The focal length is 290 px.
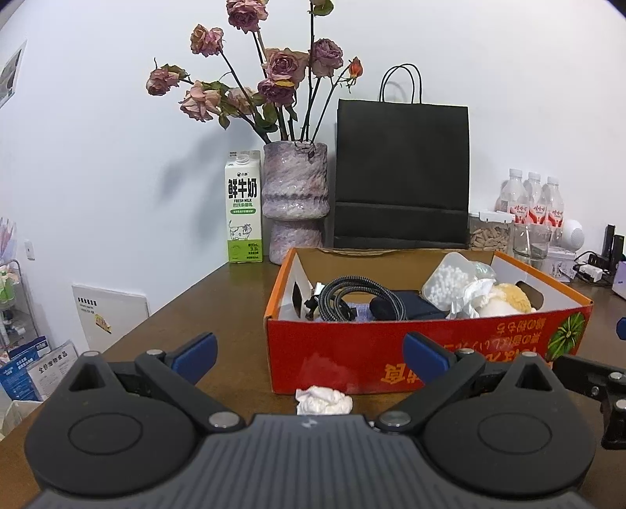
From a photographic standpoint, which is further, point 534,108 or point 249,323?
point 534,108

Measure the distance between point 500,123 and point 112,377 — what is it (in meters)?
0.768

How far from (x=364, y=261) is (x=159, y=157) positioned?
0.620 metres

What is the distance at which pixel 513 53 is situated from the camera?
1.491 feet

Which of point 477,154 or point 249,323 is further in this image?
point 477,154

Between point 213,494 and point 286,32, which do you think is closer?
point 213,494

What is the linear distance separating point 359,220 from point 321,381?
369 millimetres

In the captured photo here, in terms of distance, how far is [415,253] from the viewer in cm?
41.2

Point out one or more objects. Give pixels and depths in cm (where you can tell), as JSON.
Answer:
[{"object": "crumpled white tissue", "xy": [322, 399], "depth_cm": 18.9}, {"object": "milk carton", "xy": [243, 211], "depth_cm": 57.6}, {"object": "black paper bag", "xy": [400, 176], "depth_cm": 50.1}, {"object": "coiled black cable", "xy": [352, 299]}]

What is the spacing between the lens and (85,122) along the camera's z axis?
681 millimetres

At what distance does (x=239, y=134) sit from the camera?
2.087ft

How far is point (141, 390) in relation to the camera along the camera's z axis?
8.1 centimetres

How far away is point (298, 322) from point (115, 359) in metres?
0.215

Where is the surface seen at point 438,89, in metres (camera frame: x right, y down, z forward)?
(0.288, -0.390, 0.529)

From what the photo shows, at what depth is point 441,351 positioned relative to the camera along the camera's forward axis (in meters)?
0.105

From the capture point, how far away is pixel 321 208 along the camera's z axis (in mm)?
545

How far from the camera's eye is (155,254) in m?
0.755

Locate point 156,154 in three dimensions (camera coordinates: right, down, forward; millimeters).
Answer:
(-419, -294, 678)
